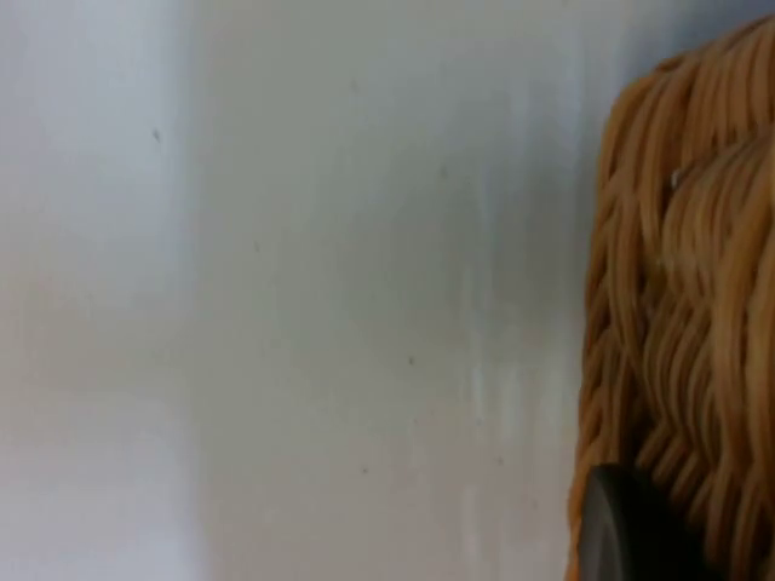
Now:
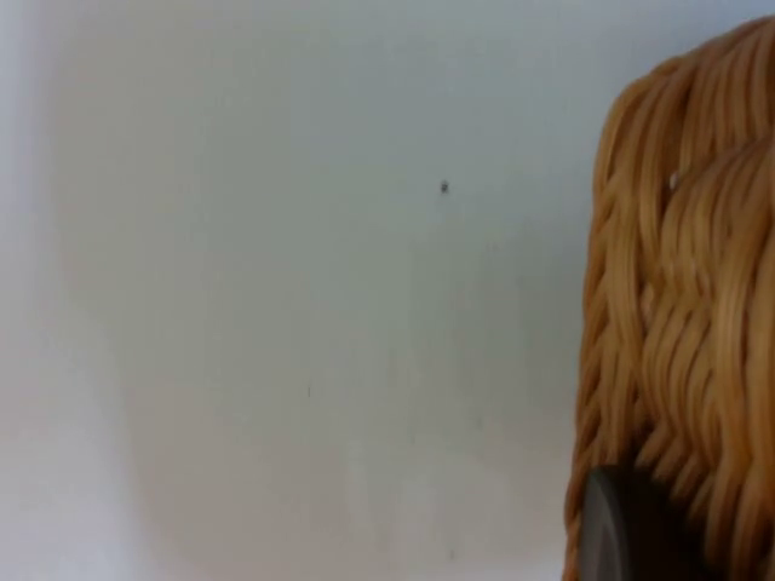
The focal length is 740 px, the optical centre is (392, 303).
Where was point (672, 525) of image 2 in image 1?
on the gripper
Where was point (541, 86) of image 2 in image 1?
out of view
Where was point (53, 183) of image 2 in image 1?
out of view
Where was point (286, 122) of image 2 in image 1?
out of view
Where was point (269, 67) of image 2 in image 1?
out of view
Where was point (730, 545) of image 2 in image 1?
on the gripper
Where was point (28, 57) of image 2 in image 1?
out of view
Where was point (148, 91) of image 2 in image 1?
out of view
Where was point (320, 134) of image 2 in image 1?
out of view
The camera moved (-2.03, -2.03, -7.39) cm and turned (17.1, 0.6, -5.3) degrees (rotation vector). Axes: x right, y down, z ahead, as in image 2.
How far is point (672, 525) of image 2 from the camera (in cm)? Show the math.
In image 1: it moves with the camera, so can't triangulate
Depth ~ 9.7 cm
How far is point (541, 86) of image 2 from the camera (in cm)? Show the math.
In image 1: out of view, so can't triangulate
Depth ~ 23.8 cm
